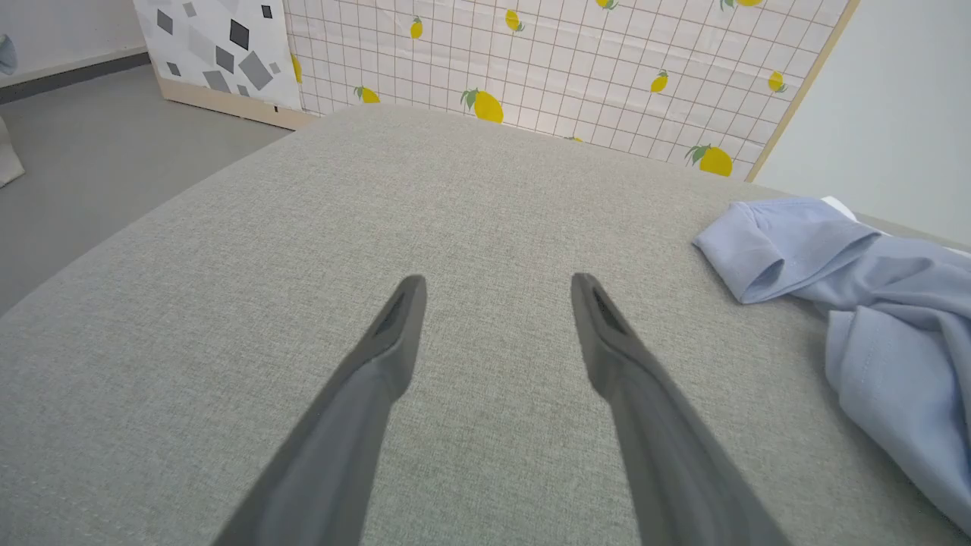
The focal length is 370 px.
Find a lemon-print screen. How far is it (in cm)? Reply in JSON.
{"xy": [569, 61], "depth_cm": 84.8}
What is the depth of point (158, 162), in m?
0.964
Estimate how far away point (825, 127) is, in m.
0.935
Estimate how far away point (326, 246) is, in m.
0.250
